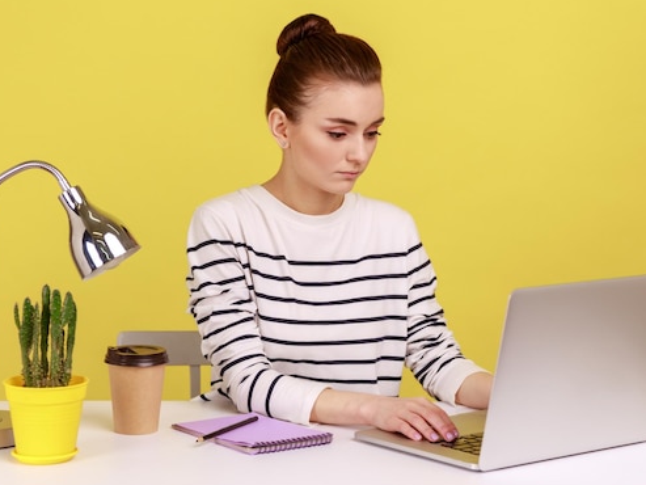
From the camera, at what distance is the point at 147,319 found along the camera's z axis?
3510 millimetres

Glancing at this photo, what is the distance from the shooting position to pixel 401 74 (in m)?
3.59

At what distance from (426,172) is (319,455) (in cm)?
194

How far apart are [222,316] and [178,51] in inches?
59.9

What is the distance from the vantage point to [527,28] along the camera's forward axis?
11.8 ft

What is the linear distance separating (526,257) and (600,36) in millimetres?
689

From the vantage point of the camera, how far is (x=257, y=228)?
2.34m

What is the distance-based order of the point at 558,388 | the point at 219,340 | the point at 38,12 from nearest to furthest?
the point at 558,388 < the point at 219,340 < the point at 38,12

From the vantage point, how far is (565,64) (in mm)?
3606

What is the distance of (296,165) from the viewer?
7.60 ft

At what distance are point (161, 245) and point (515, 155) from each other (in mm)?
1074

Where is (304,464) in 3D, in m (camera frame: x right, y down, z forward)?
(-0.03, 0.31, 1.71)

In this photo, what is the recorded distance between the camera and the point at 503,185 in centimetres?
362

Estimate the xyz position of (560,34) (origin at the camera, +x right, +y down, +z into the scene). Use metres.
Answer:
(0.70, -0.61, 3.60)

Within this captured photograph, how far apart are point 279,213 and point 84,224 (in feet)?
2.29

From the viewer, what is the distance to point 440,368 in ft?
7.53

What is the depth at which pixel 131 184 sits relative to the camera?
11.4ft

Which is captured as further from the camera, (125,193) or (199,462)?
(125,193)

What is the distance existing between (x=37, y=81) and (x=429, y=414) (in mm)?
2010

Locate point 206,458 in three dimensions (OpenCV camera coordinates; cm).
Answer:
(-17, 31, 173)

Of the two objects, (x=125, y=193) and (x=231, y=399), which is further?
(x=125, y=193)

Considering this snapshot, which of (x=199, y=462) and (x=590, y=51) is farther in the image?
(x=590, y=51)

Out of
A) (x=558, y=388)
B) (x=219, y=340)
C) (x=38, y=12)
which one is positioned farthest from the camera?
(x=38, y=12)
